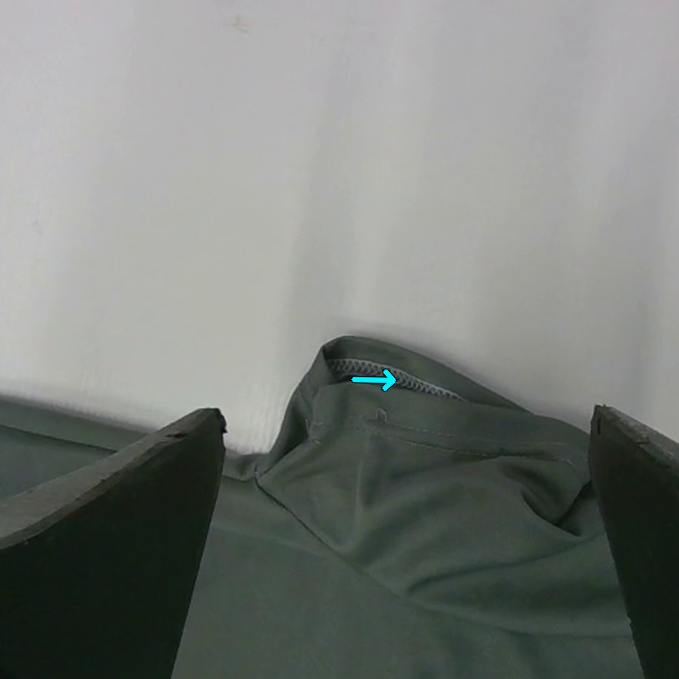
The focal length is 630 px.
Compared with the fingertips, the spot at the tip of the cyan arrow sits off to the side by 6 mm to the left.
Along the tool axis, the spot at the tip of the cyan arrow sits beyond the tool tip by 77 mm.
